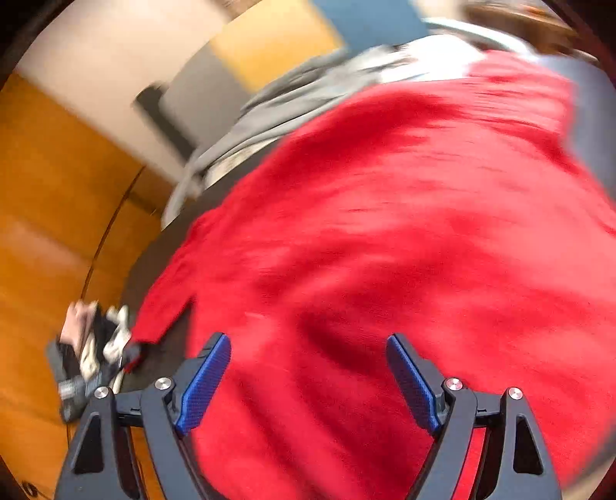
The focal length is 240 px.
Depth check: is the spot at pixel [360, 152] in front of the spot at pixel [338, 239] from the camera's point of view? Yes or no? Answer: no
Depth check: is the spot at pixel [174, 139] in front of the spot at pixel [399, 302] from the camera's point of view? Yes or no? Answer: no
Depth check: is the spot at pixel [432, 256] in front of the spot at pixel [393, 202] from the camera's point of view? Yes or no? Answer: yes
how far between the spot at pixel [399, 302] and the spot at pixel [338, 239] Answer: 7.7cm
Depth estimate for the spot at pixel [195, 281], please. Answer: 33.3cm
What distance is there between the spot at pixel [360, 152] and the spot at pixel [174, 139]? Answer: 116.3cm
